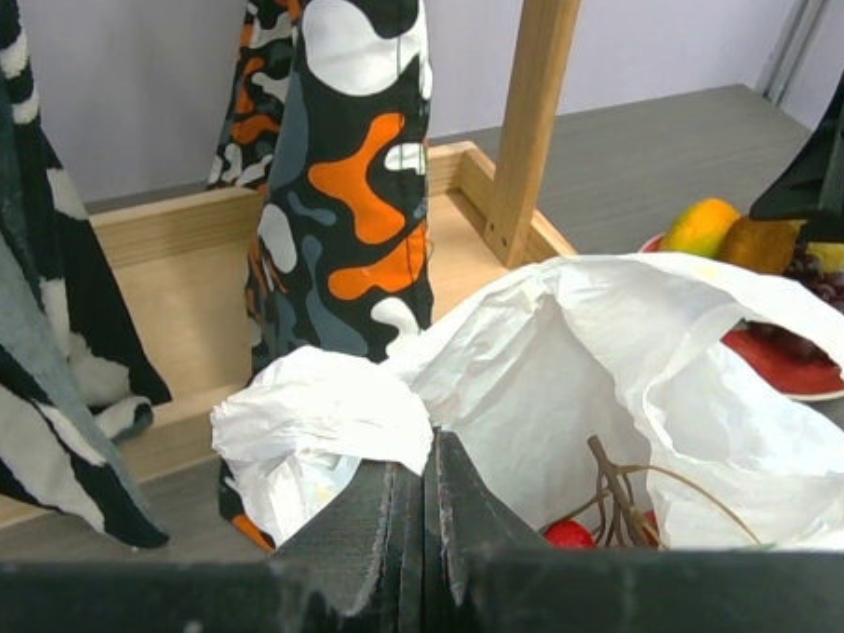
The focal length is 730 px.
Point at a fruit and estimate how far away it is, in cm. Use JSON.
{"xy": [697, 233], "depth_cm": 60.8}
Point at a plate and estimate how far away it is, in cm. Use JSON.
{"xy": [813, 382], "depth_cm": 57.0}
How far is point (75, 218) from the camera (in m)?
0.371
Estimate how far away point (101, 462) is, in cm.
32.5
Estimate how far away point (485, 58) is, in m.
0.775
